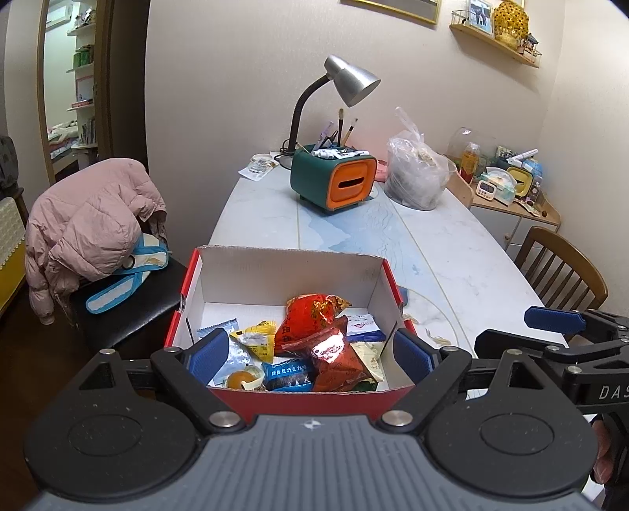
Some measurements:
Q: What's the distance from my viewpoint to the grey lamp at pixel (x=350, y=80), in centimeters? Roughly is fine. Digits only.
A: 73
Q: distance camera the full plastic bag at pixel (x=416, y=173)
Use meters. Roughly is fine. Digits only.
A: 0.79
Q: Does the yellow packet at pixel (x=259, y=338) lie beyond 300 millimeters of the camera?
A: yes
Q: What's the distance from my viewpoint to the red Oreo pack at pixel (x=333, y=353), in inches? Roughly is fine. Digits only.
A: 12
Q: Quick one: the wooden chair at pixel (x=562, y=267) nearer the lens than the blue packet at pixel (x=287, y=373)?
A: no
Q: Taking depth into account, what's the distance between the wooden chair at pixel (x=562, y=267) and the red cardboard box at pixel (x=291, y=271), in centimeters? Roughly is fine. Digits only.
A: 112
